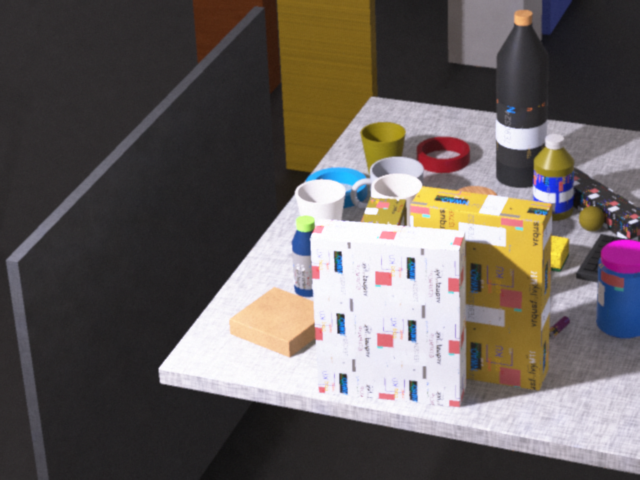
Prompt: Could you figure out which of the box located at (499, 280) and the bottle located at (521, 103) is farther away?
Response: The bottle is more distant.

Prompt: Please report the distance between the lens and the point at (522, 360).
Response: Roughly 9.1 feet from the viewpoint.

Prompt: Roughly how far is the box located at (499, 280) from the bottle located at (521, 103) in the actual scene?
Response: I get 2.0 feet.

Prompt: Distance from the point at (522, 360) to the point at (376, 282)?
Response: My estimate is 0.9 feet.

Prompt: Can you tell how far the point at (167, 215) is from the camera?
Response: Somewhere near 11.0 feet.

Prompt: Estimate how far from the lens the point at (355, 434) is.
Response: I'd estimate 12.4 feet.

